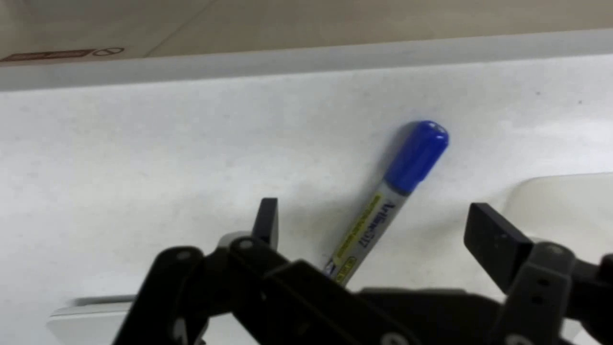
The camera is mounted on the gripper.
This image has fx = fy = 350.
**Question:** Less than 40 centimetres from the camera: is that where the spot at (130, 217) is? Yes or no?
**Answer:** Yes.

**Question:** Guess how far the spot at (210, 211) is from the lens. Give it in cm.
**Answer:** 21.4 centimetres.

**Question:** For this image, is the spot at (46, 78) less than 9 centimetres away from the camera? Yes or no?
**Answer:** No.

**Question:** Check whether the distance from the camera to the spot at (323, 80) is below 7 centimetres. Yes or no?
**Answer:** No.

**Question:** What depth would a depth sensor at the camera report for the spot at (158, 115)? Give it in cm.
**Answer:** That's 17.7 centimetres.

